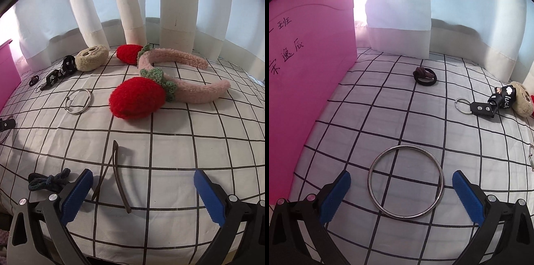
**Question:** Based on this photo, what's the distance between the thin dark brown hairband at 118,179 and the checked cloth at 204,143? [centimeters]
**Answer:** 9.9 centimeters

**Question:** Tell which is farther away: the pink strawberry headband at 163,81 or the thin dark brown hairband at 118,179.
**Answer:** The pink strawberry headband

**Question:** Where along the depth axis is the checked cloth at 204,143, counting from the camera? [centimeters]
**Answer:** 12.3 centimeters

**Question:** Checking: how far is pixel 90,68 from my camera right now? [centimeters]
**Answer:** 20.8 centimeters

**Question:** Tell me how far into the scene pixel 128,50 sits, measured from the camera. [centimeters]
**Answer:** 20.0 centimeters

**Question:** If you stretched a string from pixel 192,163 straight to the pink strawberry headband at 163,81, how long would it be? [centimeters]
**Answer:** 9.8 centimeters

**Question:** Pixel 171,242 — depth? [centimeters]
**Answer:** 7.3 centimeters

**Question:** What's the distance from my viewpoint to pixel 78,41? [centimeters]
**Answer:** 28.8 centimeters

